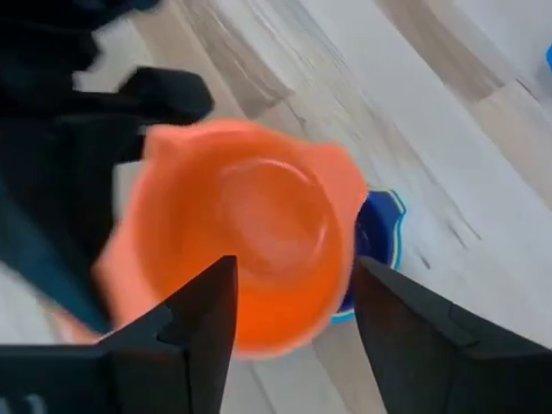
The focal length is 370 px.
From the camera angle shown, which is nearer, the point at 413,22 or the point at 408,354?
the point at 408,354

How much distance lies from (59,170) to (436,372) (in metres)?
0.12

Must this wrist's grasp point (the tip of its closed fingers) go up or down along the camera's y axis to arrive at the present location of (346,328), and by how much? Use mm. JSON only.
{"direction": "down", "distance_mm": 62}

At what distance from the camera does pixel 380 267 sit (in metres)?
0.10

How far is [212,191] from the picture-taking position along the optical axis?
5.22 inches

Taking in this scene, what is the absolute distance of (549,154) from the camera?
0.806 feet

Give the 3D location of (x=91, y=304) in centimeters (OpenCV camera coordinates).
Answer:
(-6.0, 3.2, 11.8)

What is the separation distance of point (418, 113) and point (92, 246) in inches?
9.17

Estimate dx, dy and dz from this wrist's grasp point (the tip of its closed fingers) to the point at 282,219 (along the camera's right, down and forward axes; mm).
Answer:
(-4, -15, 23)

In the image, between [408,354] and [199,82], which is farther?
[199,82]

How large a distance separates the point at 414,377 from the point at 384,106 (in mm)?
235

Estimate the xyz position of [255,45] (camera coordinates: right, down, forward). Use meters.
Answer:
(-0.017, -0.134, 0.310)

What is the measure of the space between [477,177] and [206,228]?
19.9cm

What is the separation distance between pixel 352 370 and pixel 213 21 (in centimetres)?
30.0

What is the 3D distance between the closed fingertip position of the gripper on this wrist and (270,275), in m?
0.03

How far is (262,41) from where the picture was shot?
309 mm

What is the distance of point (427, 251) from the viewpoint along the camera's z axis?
249 mm

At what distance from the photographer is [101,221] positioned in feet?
0.43

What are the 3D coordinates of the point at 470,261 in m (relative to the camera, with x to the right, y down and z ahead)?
(0.125, 0.035, 0.242)

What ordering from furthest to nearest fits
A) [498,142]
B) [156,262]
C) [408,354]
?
[498,142], [156,262], [408,354]

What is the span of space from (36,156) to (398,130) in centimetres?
22.8

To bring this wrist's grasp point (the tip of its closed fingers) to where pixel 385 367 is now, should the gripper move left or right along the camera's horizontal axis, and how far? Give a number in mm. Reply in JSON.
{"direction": "right", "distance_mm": 18}

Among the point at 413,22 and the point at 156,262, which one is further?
the point at 413,22

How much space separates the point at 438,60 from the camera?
0.27 meters

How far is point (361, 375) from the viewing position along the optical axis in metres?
0.24

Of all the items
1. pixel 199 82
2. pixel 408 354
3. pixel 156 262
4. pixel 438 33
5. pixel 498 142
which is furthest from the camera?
pixel 438 33

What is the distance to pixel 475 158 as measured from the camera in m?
0.26
